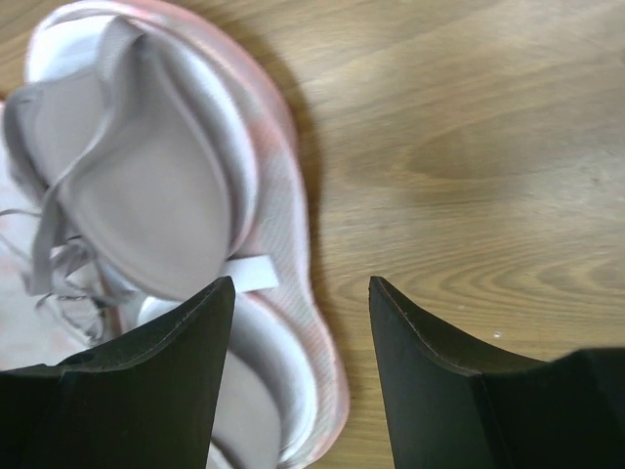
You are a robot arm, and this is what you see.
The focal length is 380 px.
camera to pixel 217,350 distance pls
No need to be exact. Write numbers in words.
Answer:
Twelve centimetres
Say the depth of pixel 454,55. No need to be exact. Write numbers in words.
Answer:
Seventeen centimetres
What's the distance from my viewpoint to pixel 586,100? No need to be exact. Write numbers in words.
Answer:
Sixteen centimetres
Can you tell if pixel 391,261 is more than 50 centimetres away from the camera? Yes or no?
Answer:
No
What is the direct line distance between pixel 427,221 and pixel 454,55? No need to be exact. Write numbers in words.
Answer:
Eight centimetres
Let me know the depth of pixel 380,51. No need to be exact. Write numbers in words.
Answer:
Seventeen centimetres
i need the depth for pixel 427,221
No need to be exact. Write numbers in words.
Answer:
Twenty centimetres
